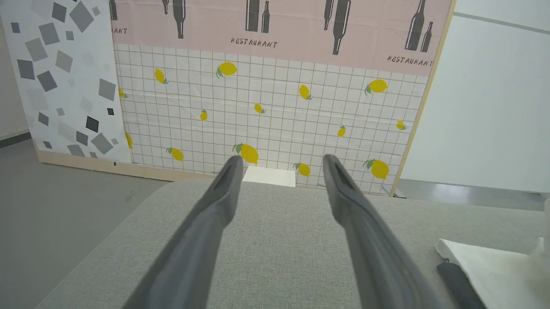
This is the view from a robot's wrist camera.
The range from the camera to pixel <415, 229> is 34.6 cm.
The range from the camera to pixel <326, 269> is 26.3 cm.
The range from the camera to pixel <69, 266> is 60.7 cm.
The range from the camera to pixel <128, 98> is 91.0 cm.
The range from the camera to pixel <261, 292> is 23.3 cm.
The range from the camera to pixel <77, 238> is 71.5 cm.
